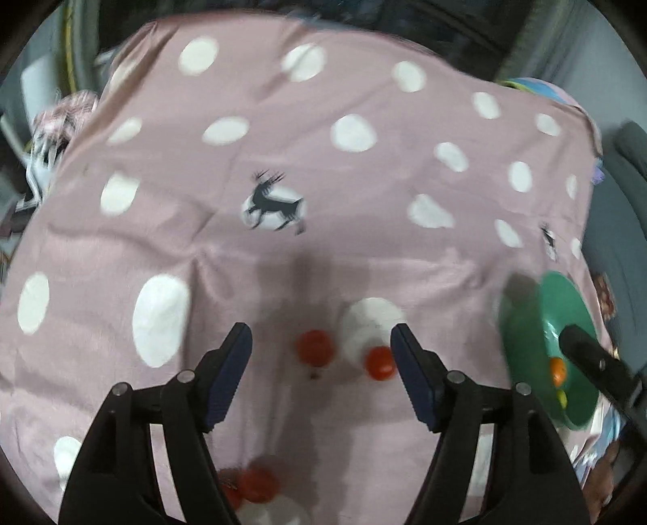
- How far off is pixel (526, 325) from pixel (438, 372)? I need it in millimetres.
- 203 millimetres.
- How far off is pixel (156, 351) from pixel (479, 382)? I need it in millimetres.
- 278 millimetres.
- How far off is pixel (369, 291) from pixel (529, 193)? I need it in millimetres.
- 486 millimetres.
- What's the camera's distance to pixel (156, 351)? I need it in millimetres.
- 141 millimetres.
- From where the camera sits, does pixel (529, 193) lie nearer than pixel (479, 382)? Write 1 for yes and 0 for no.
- 0
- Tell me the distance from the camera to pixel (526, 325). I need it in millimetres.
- 187 millimetres.
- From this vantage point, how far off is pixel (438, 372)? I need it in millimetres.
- 75 millimetres.
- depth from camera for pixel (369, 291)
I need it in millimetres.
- 226 millimetres.
